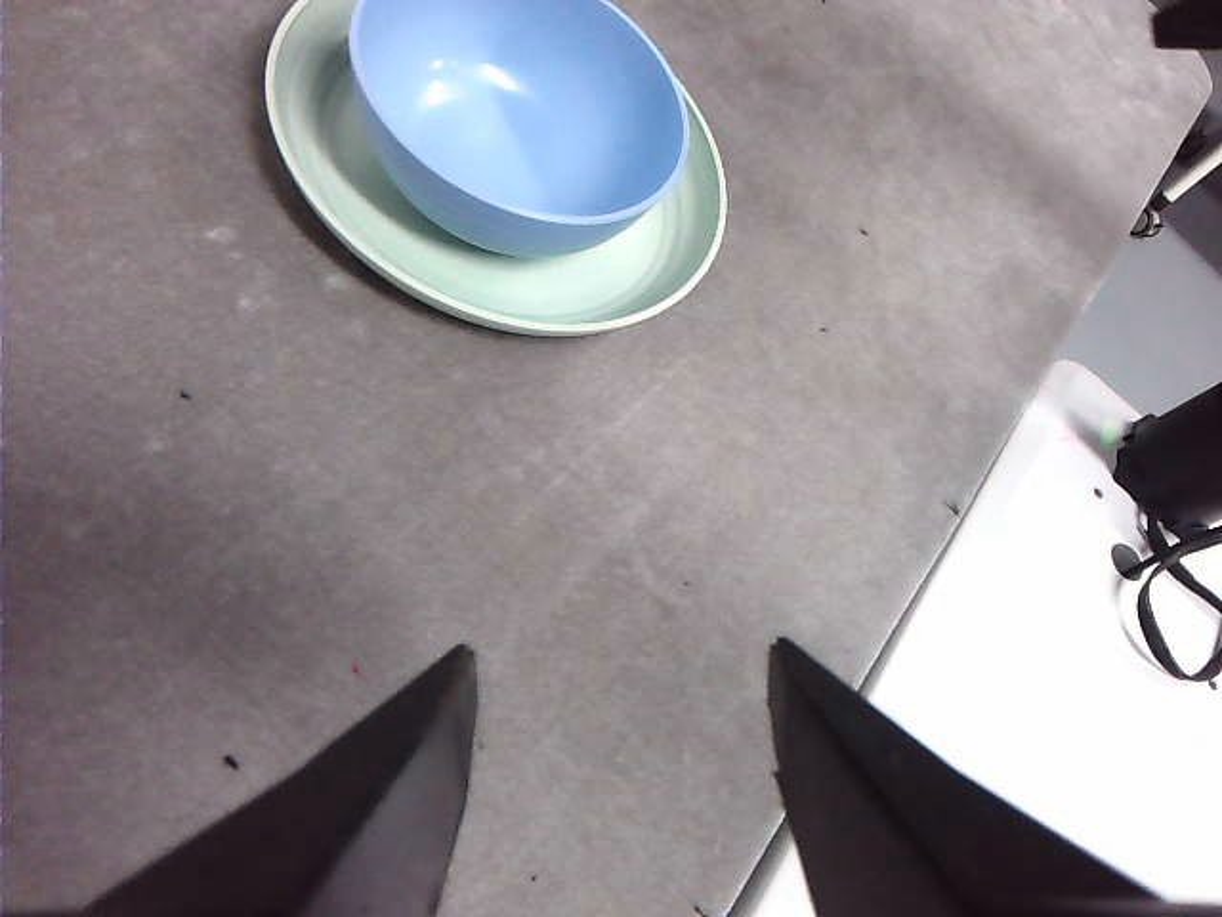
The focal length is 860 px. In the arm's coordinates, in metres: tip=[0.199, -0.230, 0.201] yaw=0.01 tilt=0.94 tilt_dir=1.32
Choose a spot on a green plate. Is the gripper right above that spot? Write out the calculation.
Green plate: at (575, 287)
Where the gripper would land: (439, 837)
Error right in the image ≈ 0.032 m
Error up in the image ≈ 0.220 m
Image right, in the arm's axes = (cos(yaw), sin(yaw)) = (cos(0.01), sin(0.01)) = (1.000, 0.010)
Image up, in the arm's axes = (-sin(yaw), cos(yaw)) = (-0.010, 1.000)
Move = error right × image right + error up × image up = 0.032 × (1.000, 0.010) + 0.220 × (-0.010, 1.000) = (0.030, 0.220) m
Target = tip + move = (0.199, -0.230) + (0.030, 0.220) = (0.229, -0.010) m
Distance to move = √(0.030² + 0.220²) = 0.222 m
Lined up (within 0.02 m)? 0.222 ≥ 0.02, so no
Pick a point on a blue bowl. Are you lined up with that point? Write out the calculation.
Blue bowl: at (520, 119)
Where the gripper would land: (439, 837)
Error right in the image ≈ 0.000 m
Error up in the image ≈ 0.303 m
Image right, in the arm's axes = (cos(yaw), sin(yaw)) = (cos(0.01), sin(0.01)) = (1.000, 0.010)
Image up, in the arm's axes = (-sin(yaw), cos(yaw)) = (-0.010, 1.000)
Move = error right × image right + error up × image up = 0.000 × (1.000, 0.010) + 0.303 × (-0.010, 1.000) = (-0.003, 0.303) m
Target = tip + move = (0.199, -0.230) + (-0.003, 0.303) = (0.196, 0.073) m
Distance to move = √((-0.003)² + 0.303²) = 0.303 m
Lined up (within 0.02 m)? 0.303 ≥ 0.02, so no
